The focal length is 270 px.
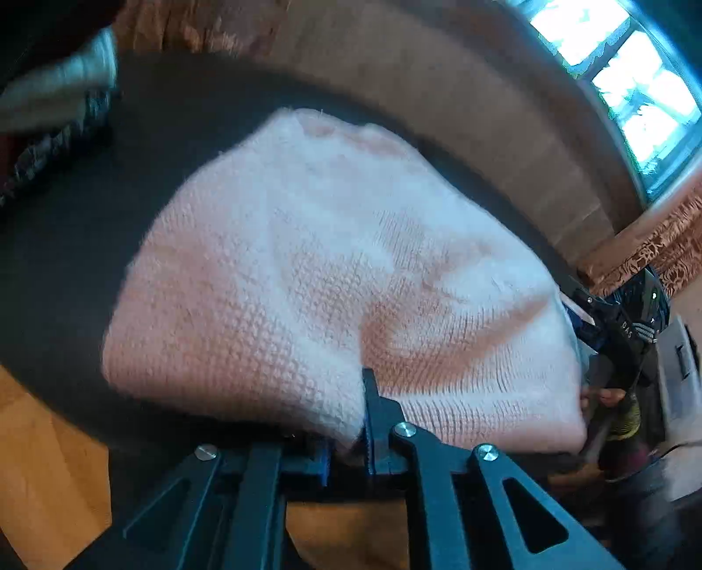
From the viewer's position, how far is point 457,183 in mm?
393

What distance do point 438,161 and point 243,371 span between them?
47.3 cm

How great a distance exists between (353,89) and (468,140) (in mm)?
357

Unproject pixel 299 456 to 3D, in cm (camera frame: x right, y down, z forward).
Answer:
(-1.3, 4.3, 6.6)

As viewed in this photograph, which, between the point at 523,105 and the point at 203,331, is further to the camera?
the point at 523,105

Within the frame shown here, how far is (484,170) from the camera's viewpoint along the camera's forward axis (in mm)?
678

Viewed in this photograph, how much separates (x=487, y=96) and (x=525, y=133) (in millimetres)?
161

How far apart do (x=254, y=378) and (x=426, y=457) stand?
50mm

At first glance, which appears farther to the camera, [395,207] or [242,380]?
[395,207]

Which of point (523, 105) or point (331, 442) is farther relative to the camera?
point (523, 105)

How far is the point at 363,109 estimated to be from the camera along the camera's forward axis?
39.2 centimetres

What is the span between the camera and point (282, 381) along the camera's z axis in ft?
0.22

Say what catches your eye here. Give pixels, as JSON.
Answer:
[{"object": "dark table", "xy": [184, 132]}, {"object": "pink knit sweater", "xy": [306, 272]}]

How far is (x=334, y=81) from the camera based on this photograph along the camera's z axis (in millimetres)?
548

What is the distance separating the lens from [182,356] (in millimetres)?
64

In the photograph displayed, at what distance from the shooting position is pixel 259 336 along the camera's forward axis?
0.07 meters

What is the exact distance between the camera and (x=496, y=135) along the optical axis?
0.57 meters

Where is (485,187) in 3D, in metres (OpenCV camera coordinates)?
(0.304, -0.246, 0.482)
